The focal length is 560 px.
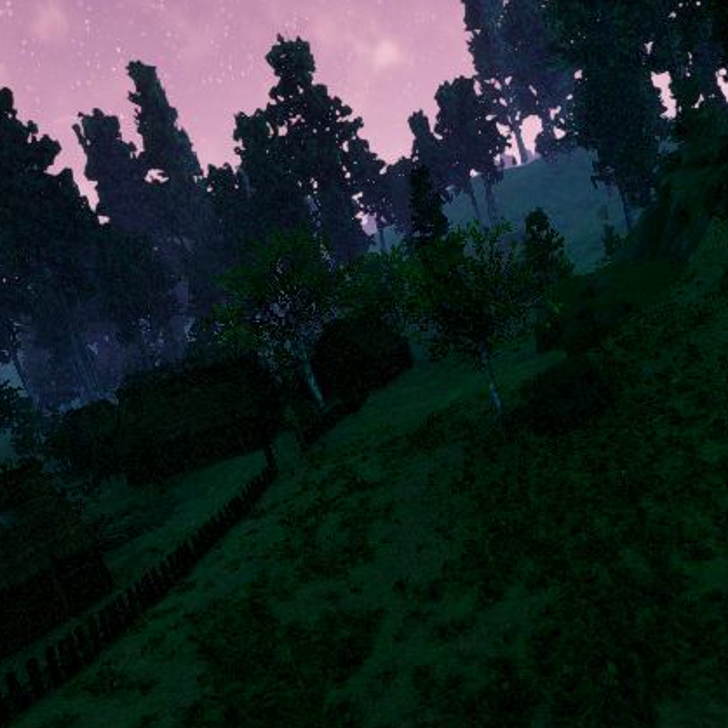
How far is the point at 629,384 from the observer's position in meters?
24.7

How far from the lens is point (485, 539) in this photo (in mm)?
19934

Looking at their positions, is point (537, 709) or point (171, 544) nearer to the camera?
point (537, 709)

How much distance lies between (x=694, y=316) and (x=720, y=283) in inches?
86.7

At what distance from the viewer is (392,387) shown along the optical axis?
2269 inches

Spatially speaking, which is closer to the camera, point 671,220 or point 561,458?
point 561,458

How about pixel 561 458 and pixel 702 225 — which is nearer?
pixel 561 458

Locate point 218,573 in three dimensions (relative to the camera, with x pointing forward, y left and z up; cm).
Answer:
(2577, 634, -938)

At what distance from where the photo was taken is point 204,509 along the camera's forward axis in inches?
1619

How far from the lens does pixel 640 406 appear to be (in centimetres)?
2250

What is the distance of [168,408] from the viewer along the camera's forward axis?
1994 inches

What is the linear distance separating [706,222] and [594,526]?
29127mm

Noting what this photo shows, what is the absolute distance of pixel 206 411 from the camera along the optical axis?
1942 inches

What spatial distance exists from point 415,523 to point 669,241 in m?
33.0

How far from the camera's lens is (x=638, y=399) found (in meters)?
23.1

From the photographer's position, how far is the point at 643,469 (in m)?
18.1

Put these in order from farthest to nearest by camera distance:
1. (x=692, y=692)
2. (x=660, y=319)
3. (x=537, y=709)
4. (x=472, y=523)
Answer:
(x=660, y=319)
(x=472, y=523)
(x=537, y=709)
(x=692, y=692)

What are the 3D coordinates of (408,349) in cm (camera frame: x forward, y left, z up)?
(6826, -574, 178)

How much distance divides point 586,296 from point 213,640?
3268 cm

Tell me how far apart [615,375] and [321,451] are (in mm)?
20221

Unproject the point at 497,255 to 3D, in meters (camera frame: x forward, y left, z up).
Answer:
(25.06, -6.20, 4.98)

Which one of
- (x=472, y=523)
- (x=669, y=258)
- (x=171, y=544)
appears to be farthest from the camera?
(x=669, y=258)

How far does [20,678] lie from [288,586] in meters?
13.9
